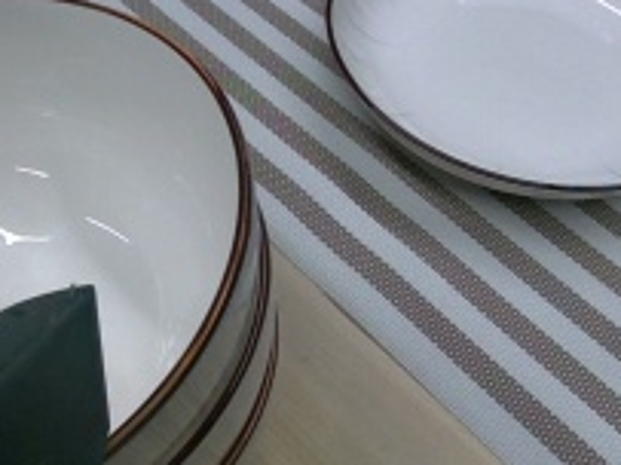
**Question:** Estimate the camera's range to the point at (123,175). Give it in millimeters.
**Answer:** 164 millimetres

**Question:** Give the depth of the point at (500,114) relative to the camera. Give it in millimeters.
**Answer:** 292 millimetres

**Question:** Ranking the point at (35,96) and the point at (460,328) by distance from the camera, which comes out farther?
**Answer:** the point at (460,328)

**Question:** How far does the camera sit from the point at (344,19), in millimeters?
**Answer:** 297 millimetres

